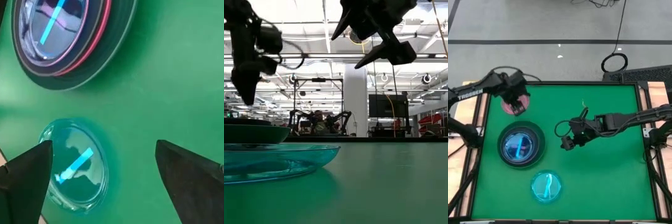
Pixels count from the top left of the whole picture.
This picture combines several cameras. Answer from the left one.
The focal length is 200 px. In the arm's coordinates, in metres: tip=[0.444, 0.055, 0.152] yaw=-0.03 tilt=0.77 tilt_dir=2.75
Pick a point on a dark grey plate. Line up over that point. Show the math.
Dark grey plate: at (70, 78)
Spot straight below the gripper: (186, 119)
Gap right in the picture ≈ -0.145 m
Gap up in the picture ≈ 0.048 m
Picture right, in the arm's axes = (cos(yaw), sin(yaw)) = (cos(-0.03), sin(-0.03)) = (1.000, -0.030)
Picture up, in the arm's axes = (-sin(yaw), cos(yaw)) = (0.030, 1.000)
Move = gap right × picture right + gap up × picture up = -0.145 × (1.000, -0.030) + 0.048 × (0.030, 1.000) = (-0.144, 0.052) m
Target = tip + move = (0.444, 0.055) + (-0.144, 0.052) = (0.300, 0.107) m
Length of the move = √((-0.144)² + 0.052²) = 0.153 m
Lined up to begin with (within 0.02 m)? 0.153 ≥ 0.02, so no
